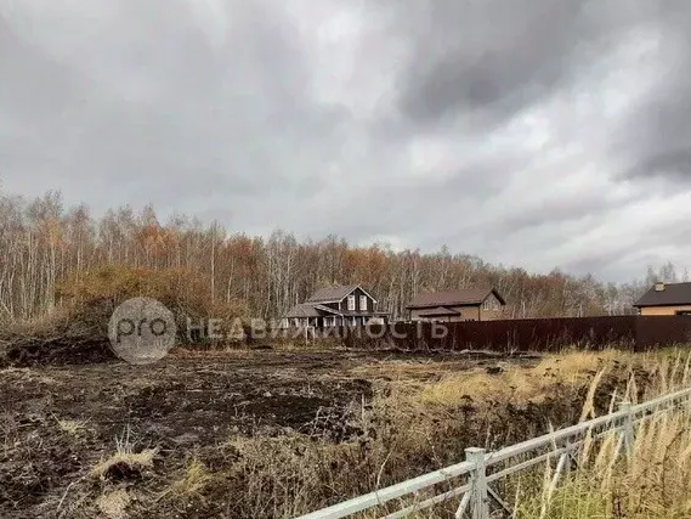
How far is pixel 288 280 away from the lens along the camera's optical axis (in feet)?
161

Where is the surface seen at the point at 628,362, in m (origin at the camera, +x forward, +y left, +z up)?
(9.87, -4.99, -1.94)

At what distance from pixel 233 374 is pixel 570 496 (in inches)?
469

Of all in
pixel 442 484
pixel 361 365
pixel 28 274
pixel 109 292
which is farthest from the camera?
pixel 28 274

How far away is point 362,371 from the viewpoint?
14014mm

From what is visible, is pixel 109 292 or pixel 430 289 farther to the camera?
pixel 430 289

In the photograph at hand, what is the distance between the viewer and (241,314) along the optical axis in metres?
26.2

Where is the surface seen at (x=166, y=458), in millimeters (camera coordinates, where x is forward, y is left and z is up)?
(5185, 1943, -2170)

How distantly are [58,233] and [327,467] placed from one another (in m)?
41.7

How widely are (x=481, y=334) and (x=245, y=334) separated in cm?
1102

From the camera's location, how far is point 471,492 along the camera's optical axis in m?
2.24

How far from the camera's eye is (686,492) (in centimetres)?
238

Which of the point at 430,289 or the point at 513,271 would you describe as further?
the point at 513,271

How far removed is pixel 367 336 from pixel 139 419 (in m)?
19.6

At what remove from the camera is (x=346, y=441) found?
487 cm

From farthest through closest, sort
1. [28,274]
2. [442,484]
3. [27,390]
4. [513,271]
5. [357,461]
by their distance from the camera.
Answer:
[513,271]
[28,274]
[27,390]
[357,461]
[442,484]

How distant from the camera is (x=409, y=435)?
4126mm

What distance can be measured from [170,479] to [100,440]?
2161 mm

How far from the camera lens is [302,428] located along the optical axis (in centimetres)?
641

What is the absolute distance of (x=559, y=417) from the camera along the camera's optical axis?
17.0 ft

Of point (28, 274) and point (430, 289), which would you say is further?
point (430, 289)

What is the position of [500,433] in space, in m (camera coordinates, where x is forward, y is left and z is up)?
(4.35, -1.27, -1.47)

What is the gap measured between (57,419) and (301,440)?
15.0 feet
